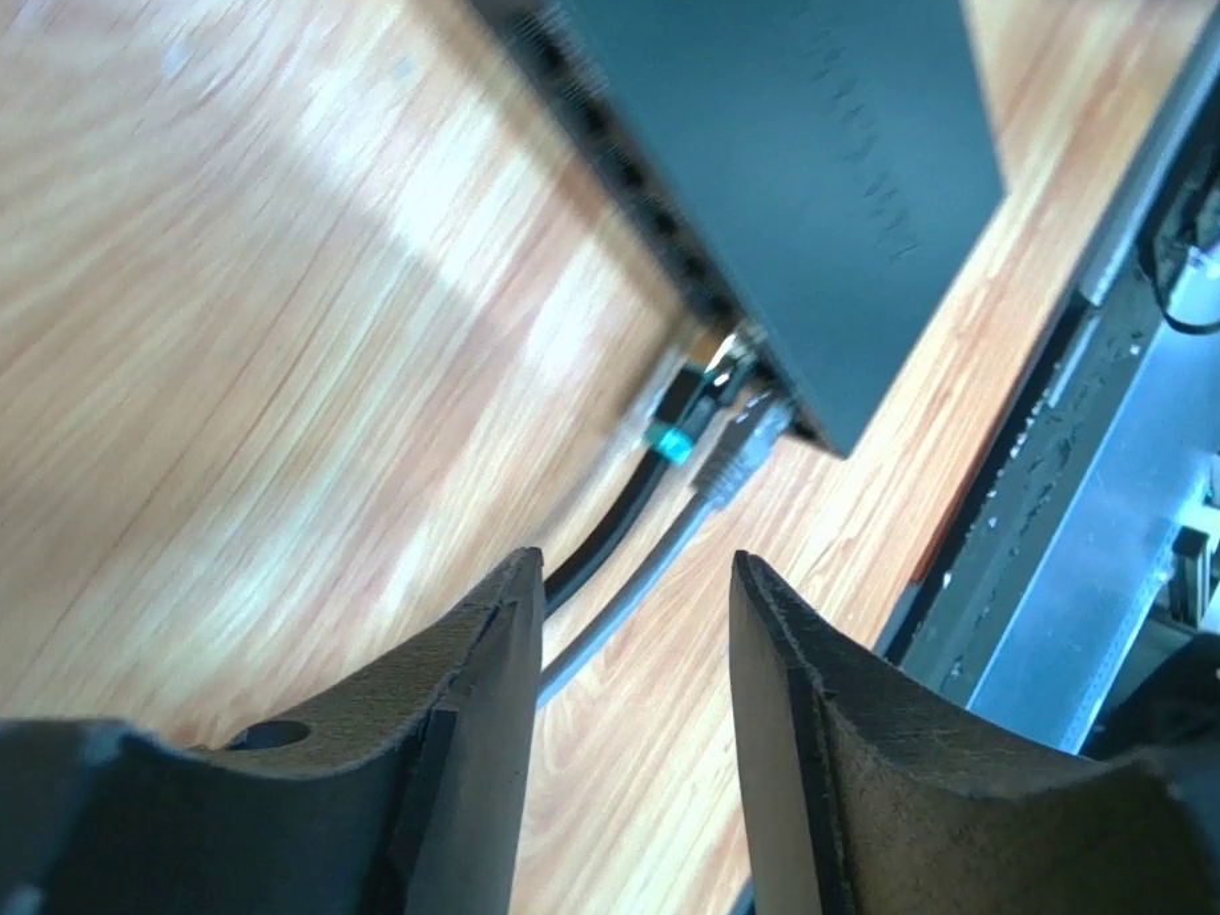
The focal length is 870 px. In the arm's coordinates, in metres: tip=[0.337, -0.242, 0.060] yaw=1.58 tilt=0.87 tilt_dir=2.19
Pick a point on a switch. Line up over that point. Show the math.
Switch: pixel (786, 152)
Spot straight below the gripper: (468, 486)
Gap right in the picture ≈ 0.068 m
Gap up in the picture ≈ 0.065 m
Picture right, in the arm's axes = (cos(yaw), sin(yaw)) = (cos(1.58), sin(1.58)) = (-0.009, 1.000)
Picture up, in the arm's axes = (-sin(yaw), cos(yaw)) = (-1.000, -0.009)
Move = gap right × picture right + gap up × picture up = 0.068 × (-0.009, 1.000) + 0.065 × (-1.000, -0.009) = (-0.066, 0.067) m
Goal = tip + move = (0.337, -0.242) + (-0.066, 0.067) = (0.271, -0.175) m
Distance to move = √((-0.066)² + 0.067²) = 0.094 m
Already lined up (within 0.02 m)? 0.094 ≥ 0.02, so no
